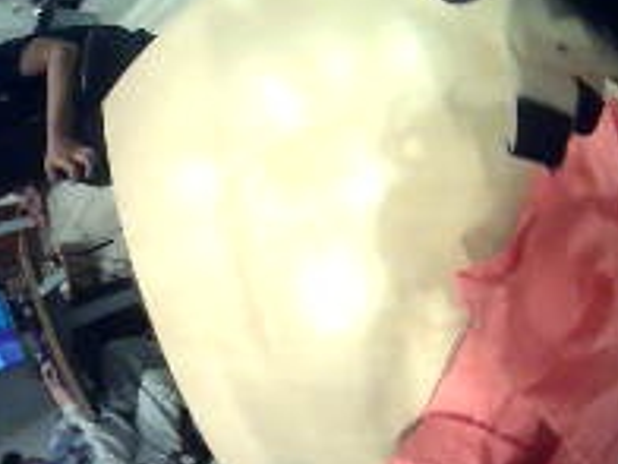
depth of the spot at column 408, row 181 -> 14.0 centimetres
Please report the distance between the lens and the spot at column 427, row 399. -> 13.8 centimetres
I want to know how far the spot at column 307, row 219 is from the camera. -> 16.3 centimetres
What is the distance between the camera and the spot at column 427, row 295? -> 13.9 centimetres
